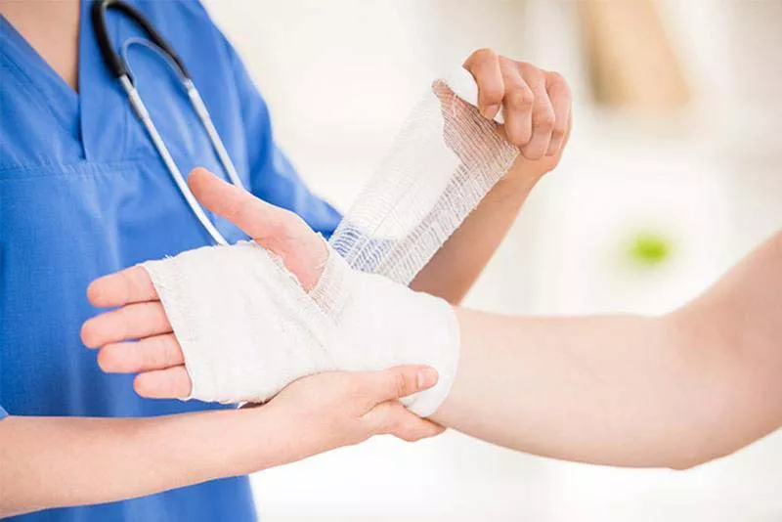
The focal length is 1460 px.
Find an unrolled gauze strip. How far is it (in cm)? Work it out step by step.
Location: (425, 183)
Edges: (363, 271), (476, 91)
Apparent span = sqrt((476 - 363)^2 + (271 - 91)^2) = 213 px
True span ≈ 11.0 cm
Depth = focal length * true span / apparent span = 1460 * 11.0 / 213 = 75.4 cm
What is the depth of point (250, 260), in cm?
66.0
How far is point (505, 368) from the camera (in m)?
0.78
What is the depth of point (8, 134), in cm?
67.3
